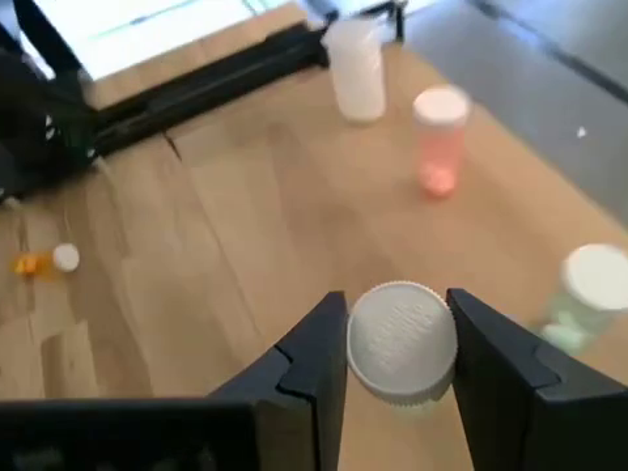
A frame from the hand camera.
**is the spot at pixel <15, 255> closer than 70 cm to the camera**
yes

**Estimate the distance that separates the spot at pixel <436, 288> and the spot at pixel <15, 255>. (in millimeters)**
479 mm

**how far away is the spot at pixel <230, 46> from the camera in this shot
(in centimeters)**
65.9 cm

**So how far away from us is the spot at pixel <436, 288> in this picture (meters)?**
0.219 m

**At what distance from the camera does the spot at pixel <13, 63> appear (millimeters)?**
472 mm

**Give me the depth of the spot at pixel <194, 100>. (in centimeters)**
58.0 cm

